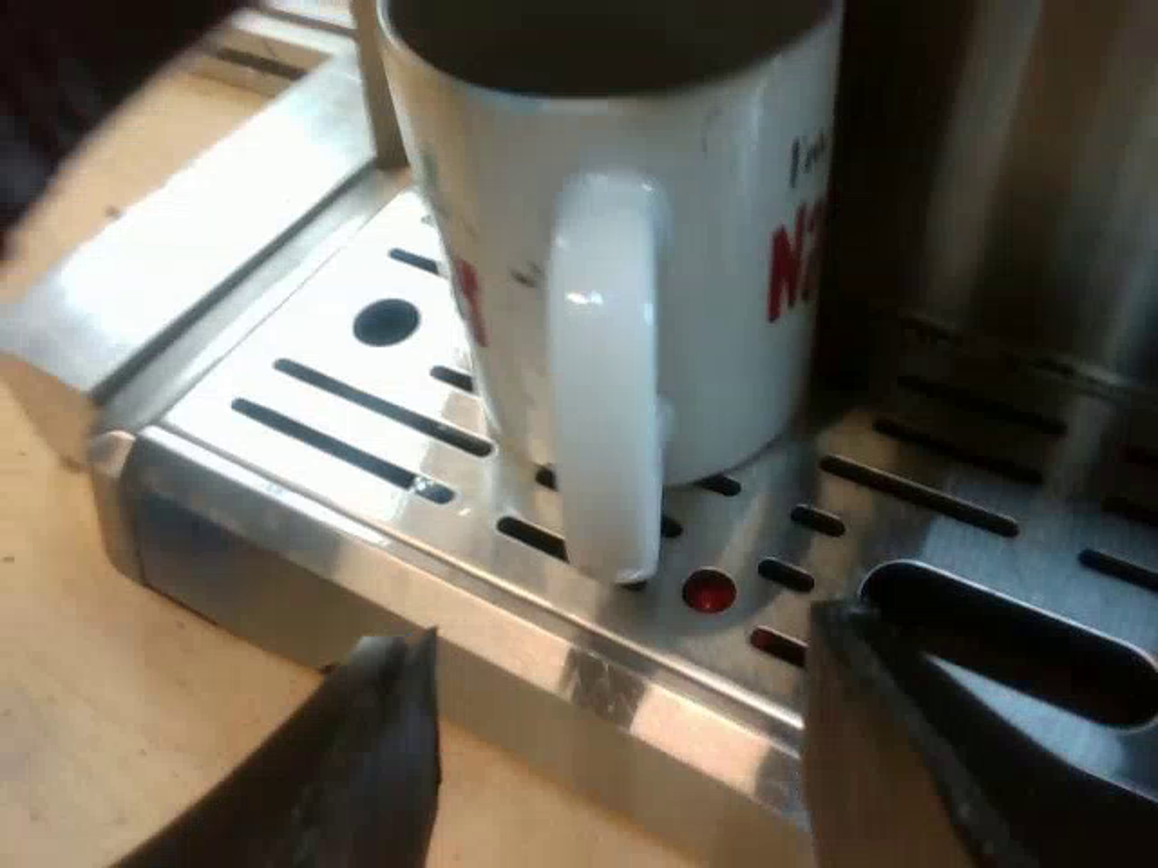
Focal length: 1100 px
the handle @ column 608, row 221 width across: 1.5 centimetres
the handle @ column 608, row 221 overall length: 6.9 centimetres
